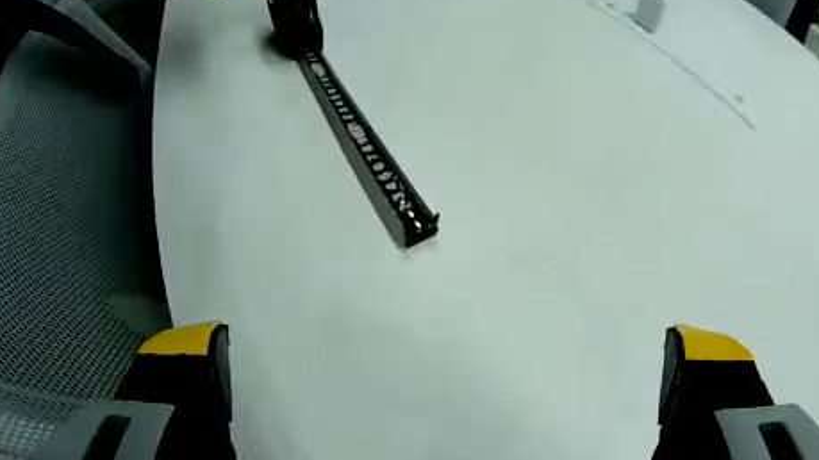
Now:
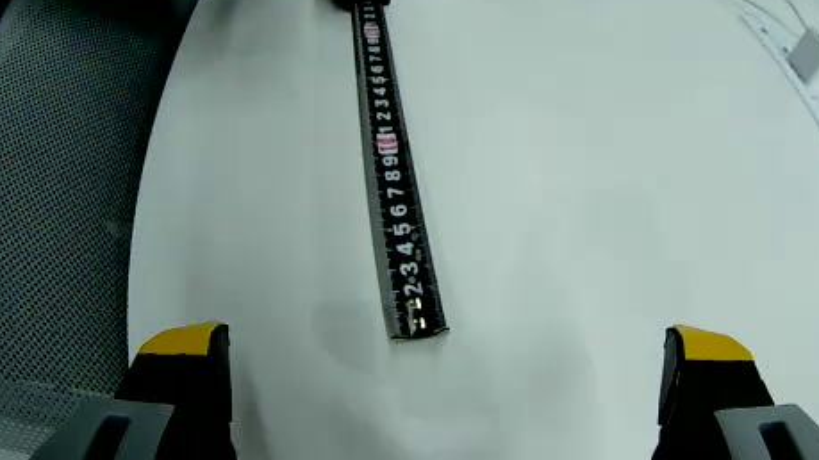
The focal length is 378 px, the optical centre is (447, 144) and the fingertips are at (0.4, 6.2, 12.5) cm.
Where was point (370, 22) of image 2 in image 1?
[314, 63]
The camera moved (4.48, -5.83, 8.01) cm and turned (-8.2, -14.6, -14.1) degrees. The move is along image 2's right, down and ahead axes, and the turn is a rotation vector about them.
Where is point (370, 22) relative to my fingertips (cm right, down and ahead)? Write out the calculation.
In image 1: (314, 63)
Lens distortion: small
Corrected for the turn = (314, 63) rotated by (8.2, 14.6, 14.1) degrees = (441, -9)
Disparity in x = 441 - 370 = 71 px
Pixels from centre = 441 - 447 = -6 px
Depth = (focal length · move right - pixels from centre · move ahead) / disparity = (378 · 4.48 - (-6) · 8.01) / 71 = (1693.44 - (-48.06)) / 71 = 1741.5 / 71 = 24.5 cm
Right of the camera ≈ -5.3 cm
Down from the camera ≈ -8.4 cm
From the fingertips = (right, down, depth) - fingertips = (-5.3, -8.4, 24.5) - (0.4, 6.2, 12.5) = (-5.7, -14.6, 12.0) cm
Is that point where the fingertips would close? no
